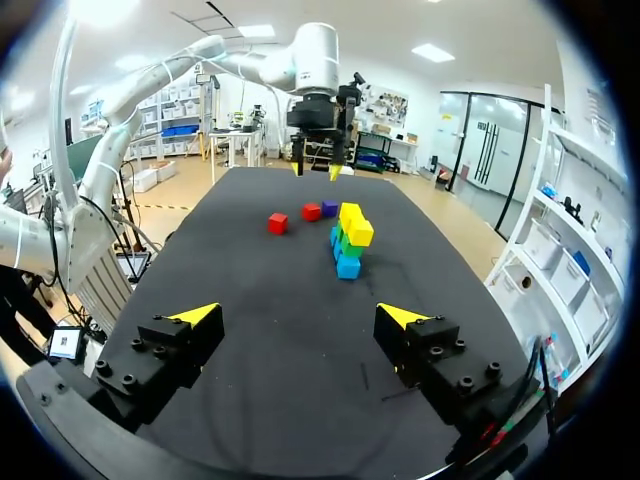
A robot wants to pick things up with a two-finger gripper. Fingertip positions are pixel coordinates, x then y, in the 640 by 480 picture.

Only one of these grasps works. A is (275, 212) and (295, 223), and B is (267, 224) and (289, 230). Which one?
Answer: B

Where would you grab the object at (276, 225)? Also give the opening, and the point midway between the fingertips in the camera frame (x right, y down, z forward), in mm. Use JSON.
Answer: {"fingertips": [[266, 221], [288, 234]], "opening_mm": 68, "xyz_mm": [-62, -12, 437]}

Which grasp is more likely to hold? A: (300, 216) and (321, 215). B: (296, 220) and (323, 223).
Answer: A

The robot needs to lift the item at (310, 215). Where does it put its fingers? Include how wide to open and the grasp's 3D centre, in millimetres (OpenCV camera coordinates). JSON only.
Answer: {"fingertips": [[298, 214], [323, 217]], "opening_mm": 60, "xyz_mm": [10, -42, 497]}

